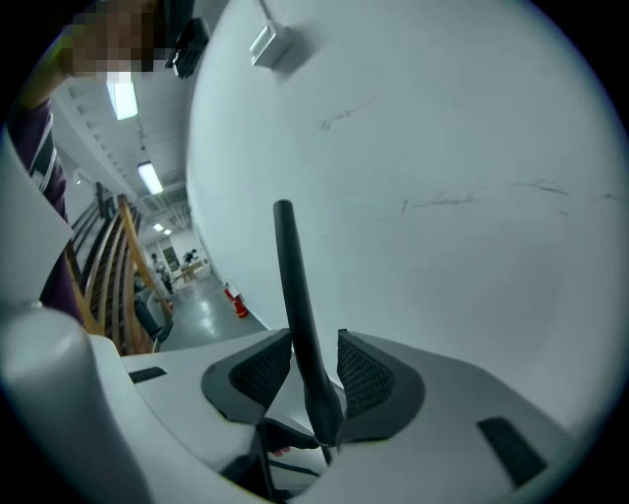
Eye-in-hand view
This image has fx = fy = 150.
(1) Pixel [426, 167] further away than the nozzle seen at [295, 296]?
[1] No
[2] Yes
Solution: 2
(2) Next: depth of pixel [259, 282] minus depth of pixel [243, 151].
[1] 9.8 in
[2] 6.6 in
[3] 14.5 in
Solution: 3
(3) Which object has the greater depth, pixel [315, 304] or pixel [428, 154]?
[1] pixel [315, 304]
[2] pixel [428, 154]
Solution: 1
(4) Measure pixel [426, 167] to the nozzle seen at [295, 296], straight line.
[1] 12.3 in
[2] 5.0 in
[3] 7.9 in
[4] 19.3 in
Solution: 3
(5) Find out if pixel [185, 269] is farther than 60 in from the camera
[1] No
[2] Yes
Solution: 2
